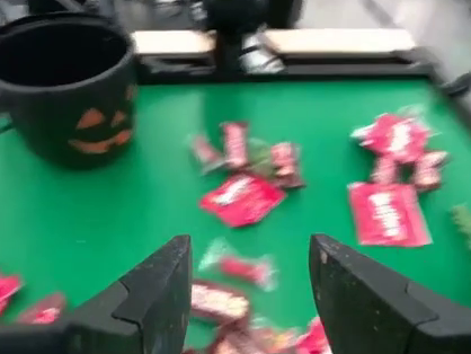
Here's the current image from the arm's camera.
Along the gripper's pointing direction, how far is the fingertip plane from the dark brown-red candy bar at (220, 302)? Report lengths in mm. 185 millimetres
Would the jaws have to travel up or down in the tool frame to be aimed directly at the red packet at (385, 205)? down
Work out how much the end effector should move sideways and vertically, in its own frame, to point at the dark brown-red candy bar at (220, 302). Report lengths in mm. left 6 millimetres, then down 158 millimetres
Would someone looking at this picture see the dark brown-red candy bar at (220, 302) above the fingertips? no
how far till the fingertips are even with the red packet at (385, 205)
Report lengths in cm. 31.0 centimetres
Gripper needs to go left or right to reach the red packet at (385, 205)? right
